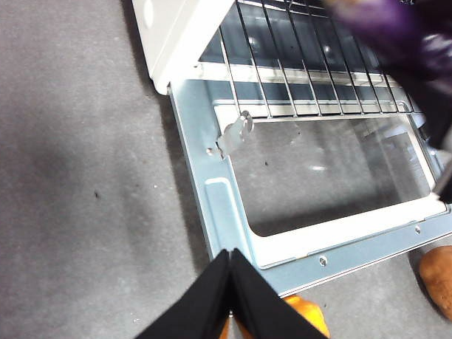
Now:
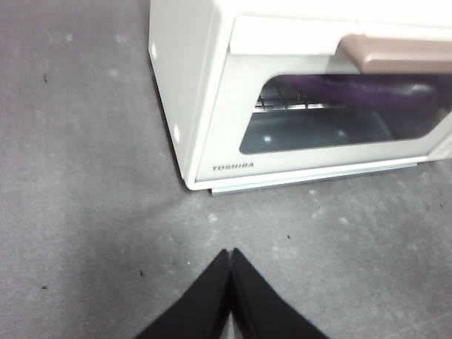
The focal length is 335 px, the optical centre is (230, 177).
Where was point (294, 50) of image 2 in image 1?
out of view
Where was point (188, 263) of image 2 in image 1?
[155, 186]
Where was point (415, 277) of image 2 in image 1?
hidden
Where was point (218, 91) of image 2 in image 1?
out of view
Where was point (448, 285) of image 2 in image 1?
hidden
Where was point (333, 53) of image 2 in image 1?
out of view
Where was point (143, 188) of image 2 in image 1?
[95, 85]
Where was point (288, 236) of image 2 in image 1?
[265, 163]
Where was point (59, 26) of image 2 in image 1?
out of view
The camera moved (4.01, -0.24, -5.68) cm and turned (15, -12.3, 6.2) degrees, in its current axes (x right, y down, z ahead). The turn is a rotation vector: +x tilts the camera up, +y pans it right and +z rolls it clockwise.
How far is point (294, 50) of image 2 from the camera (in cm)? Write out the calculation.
Match in image 1: out of view, so can't triangulate
Estimated depth ≈ 21.5 cm
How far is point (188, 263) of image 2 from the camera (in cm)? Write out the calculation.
Match in image 1: (155, 186)
Lens distortion: small
With the camera's turn undone = (155, 186) rotated by (-15, 12.3, -6.2) degrees = (233, 280)
Parallax in x = 233 - 188 = 45 px
Pixels from centre = 233 - 230 = 3 px
Depth = (focal length · move right - pixels from centre · move ahead) / parallax = (335 · 4.01 - 3 · (-5.68)) / 45 = (1343.35 - (-17.04)) / 45 = 1360.39 / 45 = 30.2 cm
